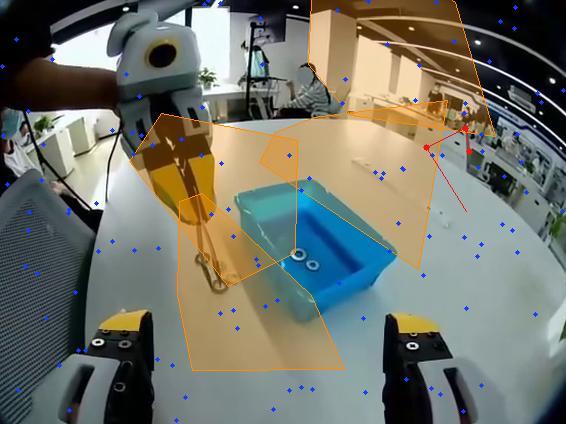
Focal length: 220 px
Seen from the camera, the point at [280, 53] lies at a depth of 11 feet.
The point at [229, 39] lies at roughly 10 feet from the camera.
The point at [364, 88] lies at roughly 13 feet from the camera.
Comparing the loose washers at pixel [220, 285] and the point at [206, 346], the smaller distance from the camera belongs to the point at [206, 346].
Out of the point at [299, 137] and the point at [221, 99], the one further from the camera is the point at [221, 99].
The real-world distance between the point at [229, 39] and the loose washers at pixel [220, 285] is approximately 14 feet.
